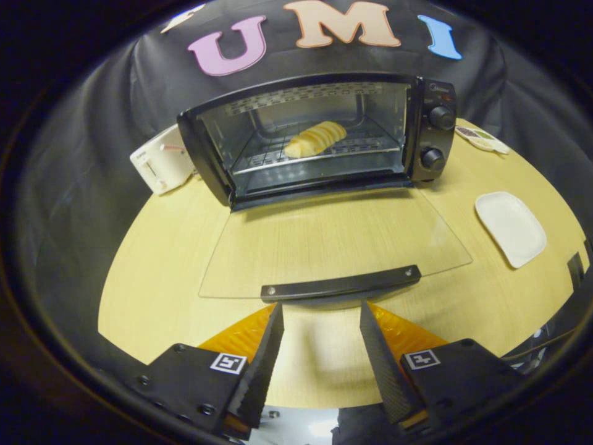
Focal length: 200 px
Check whether the distance from the camera to the black toaster oven at (323, 132) is below 0.47 m. Write 1 for yes and 0 for no.
Answer: 1
Quick one: the surface at (168, 204) or the black handle at (341, 284), which is farther out from the camera?
Answer: The surface at (168, 204)
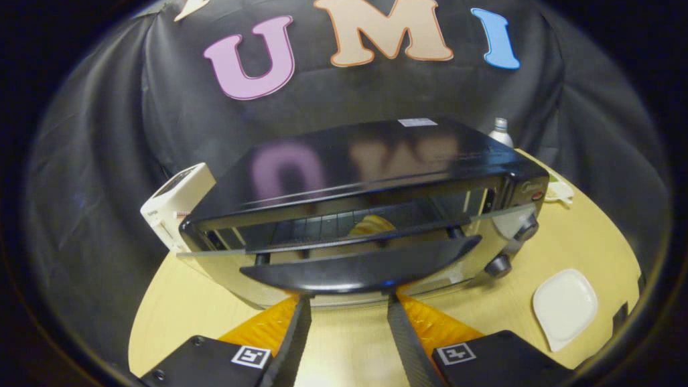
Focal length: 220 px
Check whether the distance from the camera to the glossy black toaster oven at (360, 183) is below 0.065 m. Write 1 for yes and 0 for no.
Answer: 0
Quick one: the pale wooden desk at (348, 371) or the surface at (179, 203), which is farther out from the camera?
Answer: The surface at (179, 203)
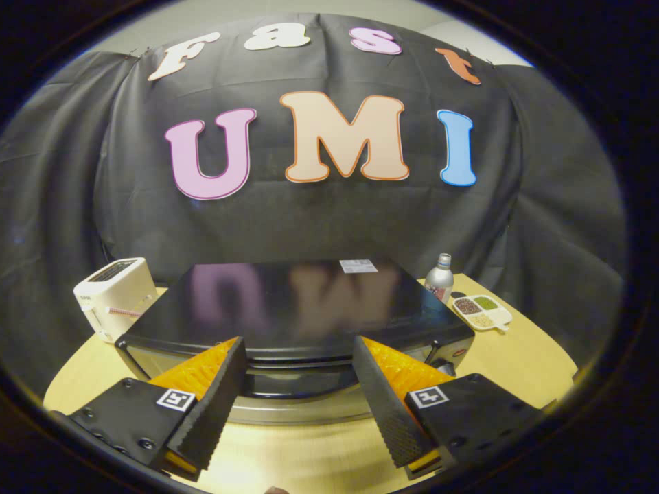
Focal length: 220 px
Check whether the distance from the camera to the surface at (307, 258) is below 0.28 m. Write 1 for yes and 0 for no.
Answer: 0
Quick one: the bottle at (440, 278) or the white toaster at (114, 291), which is farther out from the camera?
Answer: The bottle
